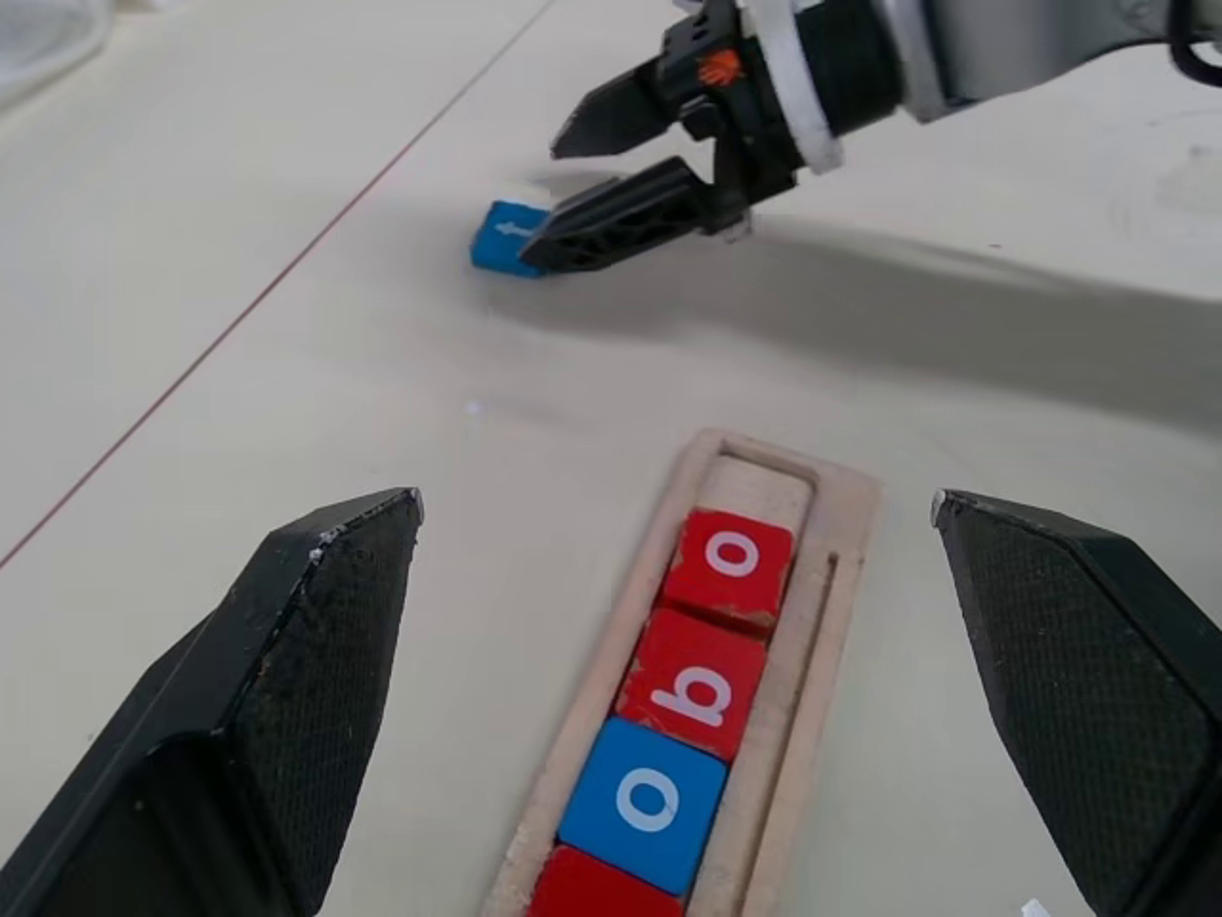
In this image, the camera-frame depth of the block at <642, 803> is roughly 17 centimeters.
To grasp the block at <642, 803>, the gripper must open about 3 centimeters.
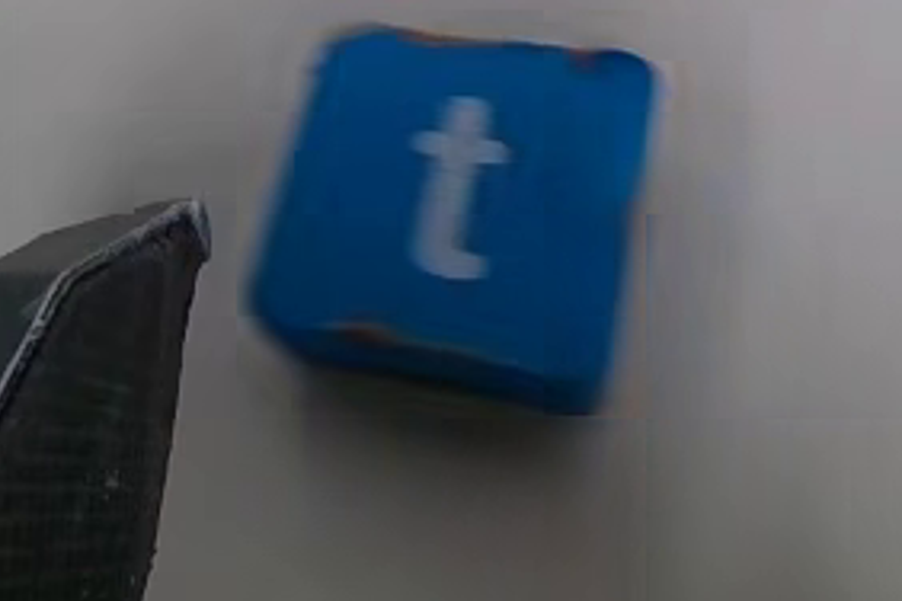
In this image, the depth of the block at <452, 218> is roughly 10 centimeters.
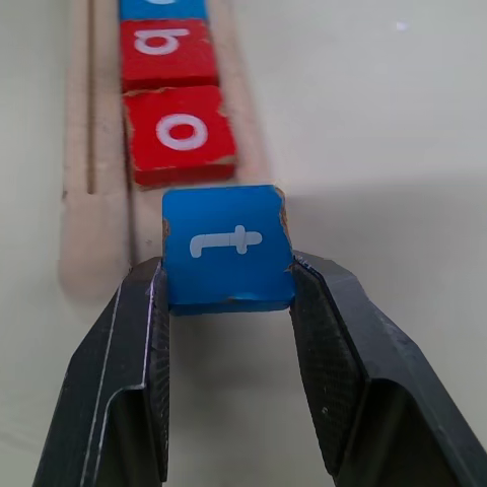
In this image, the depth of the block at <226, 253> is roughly 9 centimeters.
